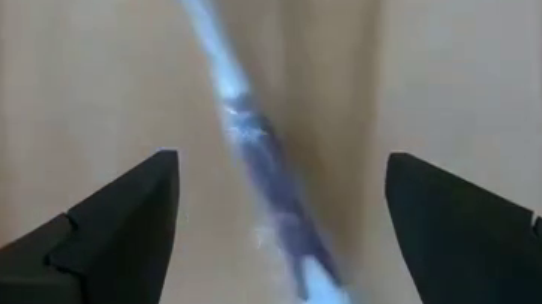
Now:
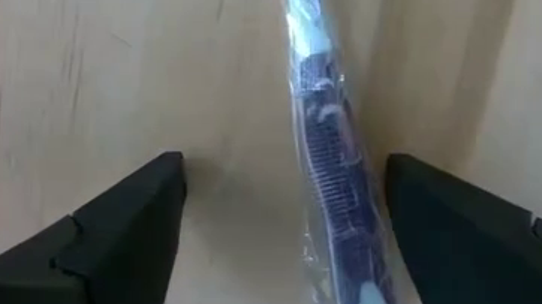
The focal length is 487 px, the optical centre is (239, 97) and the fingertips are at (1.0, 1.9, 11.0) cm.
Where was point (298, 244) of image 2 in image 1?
[249, 234]
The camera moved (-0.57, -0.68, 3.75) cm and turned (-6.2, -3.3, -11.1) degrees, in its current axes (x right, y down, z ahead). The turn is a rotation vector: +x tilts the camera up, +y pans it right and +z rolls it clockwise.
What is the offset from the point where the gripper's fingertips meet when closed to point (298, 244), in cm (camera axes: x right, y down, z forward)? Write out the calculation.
Same point in image 1: (249, 234)
Lens distortion: small
Corrected for the turn = (249, 234) rotated by (6.2, 3.3, 11.1) degrees = (255, 181)
Disparity in y = 181 - 244 = -63 px
Pixels from centre = 181 - 97 = 84 px
Depth = (focal length * move down - pixels from centre * move ahead) / disparity = (487 * (-0.68) - 84 * 3.75) / (-63) = (-331.16 - 315) / (-63) = -646.16 / (-63) = 10.3 cm
Right of the camera = (x - centre x) * depth / focal length = (298 - 239) * 10.3 / 487 = 1.2 cm
Down from the camera = (y - centre y) * depth / focal length = (244 - 97) * 10.3 / 487 = 3.1 cm
Offset = (right, down, depth) - fingertips = (1.2, 3.1, 10.3) - (1.0, 1.9, 11.0) = (0.2, 1.2, -0.7) cm
Is that point where the fingertips would close? yes
